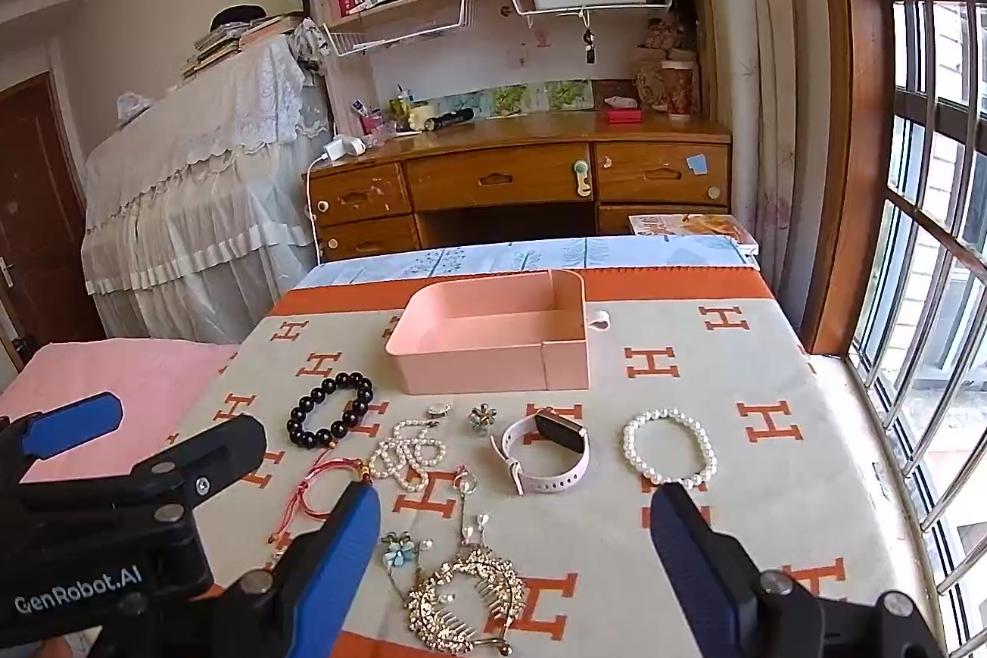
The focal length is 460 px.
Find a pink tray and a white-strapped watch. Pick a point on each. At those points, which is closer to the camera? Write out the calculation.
Pink tray: pixel (498, 331), depth ~ 47.9 cm
White-strapped watch: pixel (552, 426), depth ~ 34.0 cm
Depths: 34.0 < 47.9
Answer: white-strapped watch
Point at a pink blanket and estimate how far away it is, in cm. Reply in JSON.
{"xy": [157, 378], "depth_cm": 78.5}
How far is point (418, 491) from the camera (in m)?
0.328
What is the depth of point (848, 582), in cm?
20.9
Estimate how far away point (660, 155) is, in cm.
98.1
